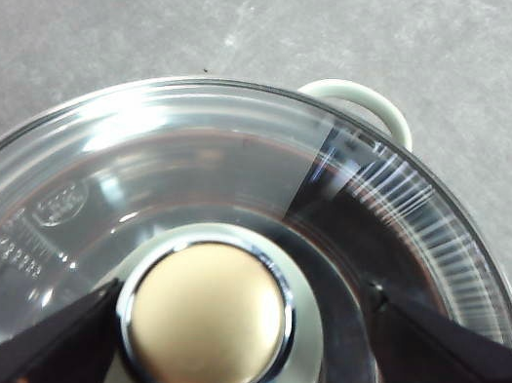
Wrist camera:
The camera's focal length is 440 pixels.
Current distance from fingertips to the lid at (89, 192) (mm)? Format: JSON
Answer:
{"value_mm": 114}
